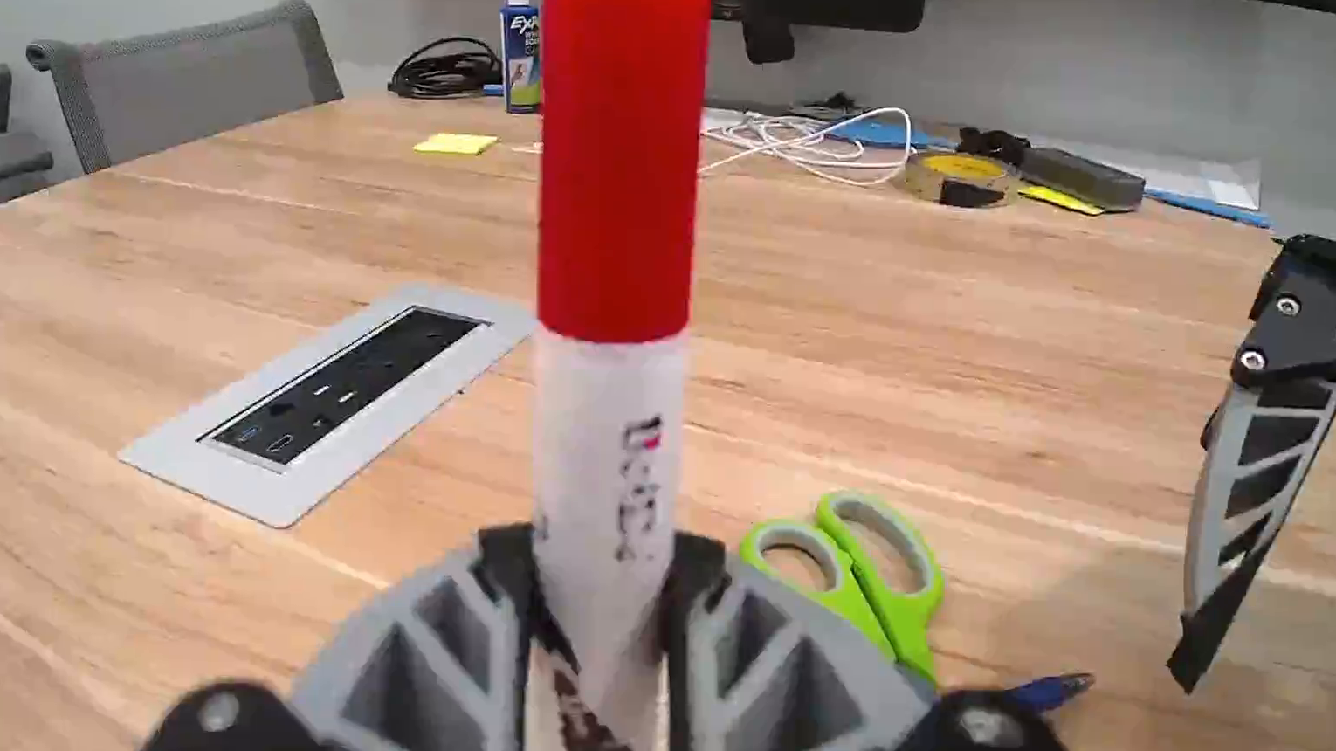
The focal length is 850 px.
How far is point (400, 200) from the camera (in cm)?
79.2
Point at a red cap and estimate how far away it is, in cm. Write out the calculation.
Position in the image: (624, 46)
Edge pixels: (542, 159), (698, 167)
Apparent span = √((698 - 542)² + (167 - 159)²) = 156 px
Actual span ≈ 1.6 cm
Distance from the camera = focal length · actual span / apparent span = 850 · 1.6 / 156 = 8.7 cm
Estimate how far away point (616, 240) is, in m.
0.086
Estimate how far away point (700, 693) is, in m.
0.081
